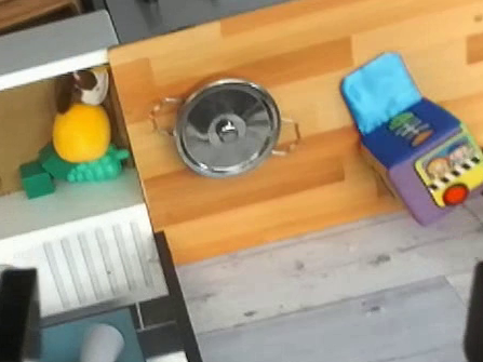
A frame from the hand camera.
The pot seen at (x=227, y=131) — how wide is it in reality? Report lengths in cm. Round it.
10 centimeters
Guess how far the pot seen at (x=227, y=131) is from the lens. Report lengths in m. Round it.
0.73 meters
